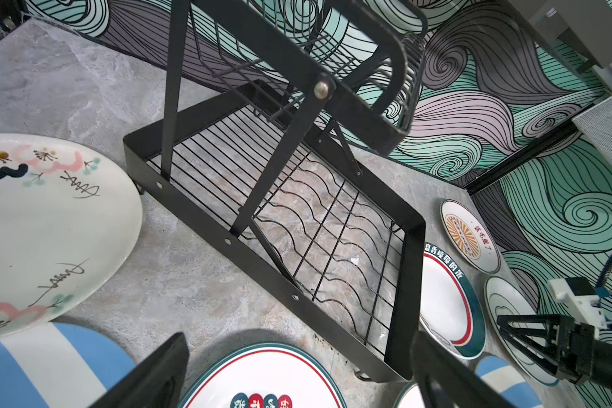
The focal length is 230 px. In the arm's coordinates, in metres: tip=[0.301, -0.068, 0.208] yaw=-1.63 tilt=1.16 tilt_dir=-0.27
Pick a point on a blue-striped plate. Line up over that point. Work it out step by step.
Blue-striped plate: at (51, 366)
Where the gripper would land: (217, 373)
Error right in the picture: about -0.132 m
Error up in the picture: about 0.002 m
Picture right, in the arm's axes = (cos(yaw), sin(yaw)) = (cos(-1.63), sin(-1.63)) = (-0.059, -0.998)
Picture up, in the arm's axes = (-sin(yaw), cos(yaw)) = (0.998, -0.059)
Move = error right * picture right + error up * picture up = -0.132 * (-0.059, -0.998) + 0.002 * (0.998, -0.059) = (0.010, 0.132) m
Target = tip + move = (0.301, -0.068) + (0.010, 0.132) = (0.311, 0.064) m
Distance to move = sqrt(0.010^2 + 0.132^2) = 0.132 m
Already lined up (within 0.02 m)? 0.132 >= 0.02, so no
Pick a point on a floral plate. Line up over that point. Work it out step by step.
Floral plate: at (57, 203)
Where the gripper would land: (217, 373)
Error right in the picture: about -0.193 m
Error up in the picture: about 0.139 m
Picture right, in the arm's axes = (cos(yaw), sin(yaw)) = (cos(-1.63), sin(-1.63)) = (-0.059, -0.998)
Picture up, in the arm's axes = (-sin(yaw), cos(yaw)) = (0.998, -0.059)
Move = error right * picture right + error up * picture up = -0.193 * (-0.059, -0.998) + 0.139 * (0.998, -0.059) = (0.150, 0.184) m
Target = tip + move = (0.301, -0.068) + (0.150, 0.184) = (0.451, 0.116) m
Distance to move = sqrt(0.150^2 + 0.184^2) = 0.237 m
Already lined up (within 0.02 m)? 0.237 >= 0.02, so no
